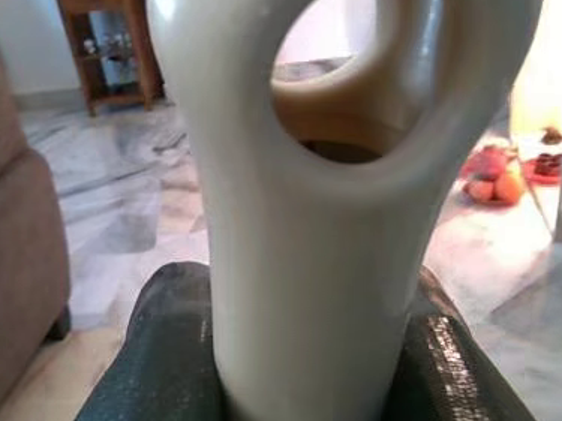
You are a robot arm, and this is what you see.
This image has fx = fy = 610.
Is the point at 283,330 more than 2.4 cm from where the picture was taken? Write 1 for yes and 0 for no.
1
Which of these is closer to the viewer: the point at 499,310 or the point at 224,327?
the point at 224,327
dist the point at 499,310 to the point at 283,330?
~135.3 cm
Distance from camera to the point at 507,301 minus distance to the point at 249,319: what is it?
~127.6 cm
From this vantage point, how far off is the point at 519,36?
~8.0 cm
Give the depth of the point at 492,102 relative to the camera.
~8.0 cm
